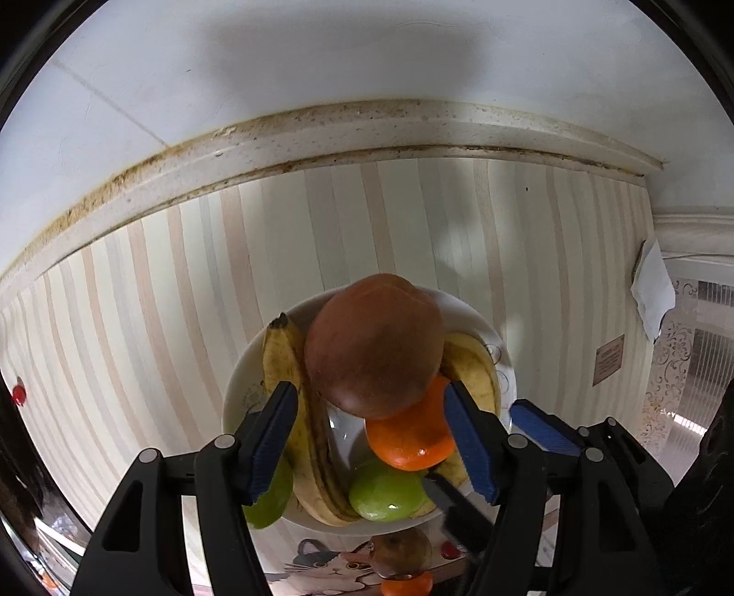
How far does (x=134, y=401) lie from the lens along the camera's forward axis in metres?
0.17

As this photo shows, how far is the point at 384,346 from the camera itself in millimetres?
108

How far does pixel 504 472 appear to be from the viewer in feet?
0.21

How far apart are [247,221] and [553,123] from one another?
9.44 inches

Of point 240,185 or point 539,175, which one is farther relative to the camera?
point 539,175

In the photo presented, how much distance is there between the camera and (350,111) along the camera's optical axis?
0.12 metres

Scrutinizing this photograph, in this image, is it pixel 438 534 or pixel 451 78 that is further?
pixel 438 534

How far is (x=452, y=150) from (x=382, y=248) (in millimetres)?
94

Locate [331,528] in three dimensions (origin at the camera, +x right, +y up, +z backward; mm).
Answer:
(-30, -178, -179)

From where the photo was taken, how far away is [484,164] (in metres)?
0.18

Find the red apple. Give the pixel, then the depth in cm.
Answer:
[374, 348], 10.8 cm

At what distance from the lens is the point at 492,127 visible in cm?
14.6

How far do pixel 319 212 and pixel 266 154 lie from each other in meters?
0.05

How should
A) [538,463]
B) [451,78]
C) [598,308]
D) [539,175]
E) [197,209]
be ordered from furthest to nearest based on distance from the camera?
1. [598,308]
2. [539,175]
3. [197,209]
4. [451,78]
5. [538,463]

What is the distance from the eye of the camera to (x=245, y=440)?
0.238 ft

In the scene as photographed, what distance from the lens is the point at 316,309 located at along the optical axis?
150mm

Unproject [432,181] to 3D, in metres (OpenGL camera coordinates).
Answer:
(0.045, 0.091, -0.181)

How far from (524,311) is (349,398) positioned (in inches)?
6.84
